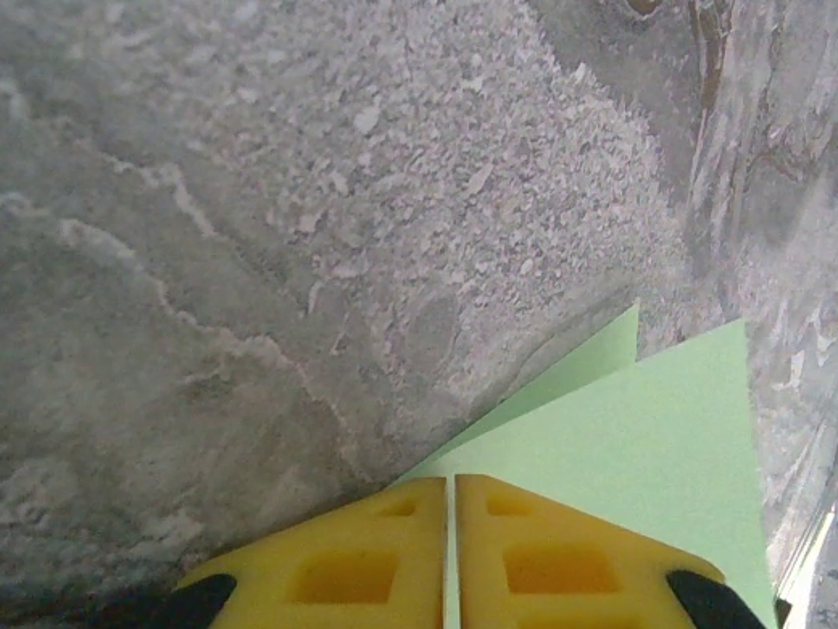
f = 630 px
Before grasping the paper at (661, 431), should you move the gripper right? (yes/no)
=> Yes
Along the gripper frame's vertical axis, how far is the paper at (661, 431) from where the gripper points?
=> Down 2.0 cm
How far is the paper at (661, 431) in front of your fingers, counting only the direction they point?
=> 4.3 cm
